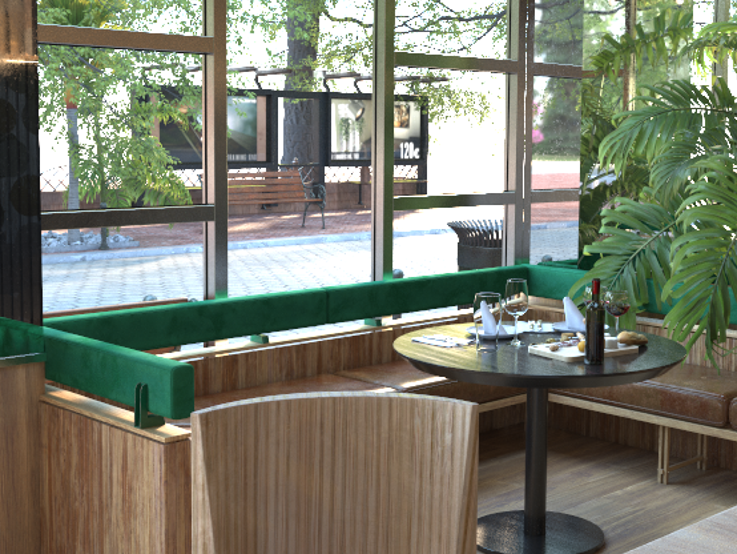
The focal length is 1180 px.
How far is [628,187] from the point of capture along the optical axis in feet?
20.9

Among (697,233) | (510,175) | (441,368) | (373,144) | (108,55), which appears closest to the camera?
(441,368)

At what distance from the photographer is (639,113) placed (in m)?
5.86

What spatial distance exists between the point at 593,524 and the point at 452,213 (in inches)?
79.0

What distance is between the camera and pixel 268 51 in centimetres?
520

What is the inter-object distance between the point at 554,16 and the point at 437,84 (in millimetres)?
763

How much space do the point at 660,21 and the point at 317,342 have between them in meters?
2.75

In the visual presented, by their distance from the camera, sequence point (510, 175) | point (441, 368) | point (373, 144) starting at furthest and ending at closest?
point (510, 175) > point (373, 144) > point (441, 368)

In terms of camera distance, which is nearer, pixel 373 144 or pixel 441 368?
pixel 441 368

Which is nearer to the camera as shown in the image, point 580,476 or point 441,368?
point 441,368

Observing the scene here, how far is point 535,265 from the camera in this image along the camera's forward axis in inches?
244

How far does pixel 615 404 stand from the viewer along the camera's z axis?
5.28 meters

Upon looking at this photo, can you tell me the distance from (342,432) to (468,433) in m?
0.21

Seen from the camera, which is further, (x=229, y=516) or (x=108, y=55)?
(x=108, y=55)

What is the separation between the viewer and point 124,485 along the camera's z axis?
3.77 meters

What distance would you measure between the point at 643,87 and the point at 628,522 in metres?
2.33

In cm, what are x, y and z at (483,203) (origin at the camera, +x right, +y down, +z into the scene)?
(60, -39, 614)

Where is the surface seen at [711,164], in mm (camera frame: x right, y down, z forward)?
(1566, -514, 5296)

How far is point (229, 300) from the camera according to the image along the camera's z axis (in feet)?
16.3

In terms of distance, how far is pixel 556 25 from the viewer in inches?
240

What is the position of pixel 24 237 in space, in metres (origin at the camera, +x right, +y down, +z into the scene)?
(-1.15, -0.13, 4.06)

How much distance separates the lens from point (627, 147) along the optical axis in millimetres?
5811

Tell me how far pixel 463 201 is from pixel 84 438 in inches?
106
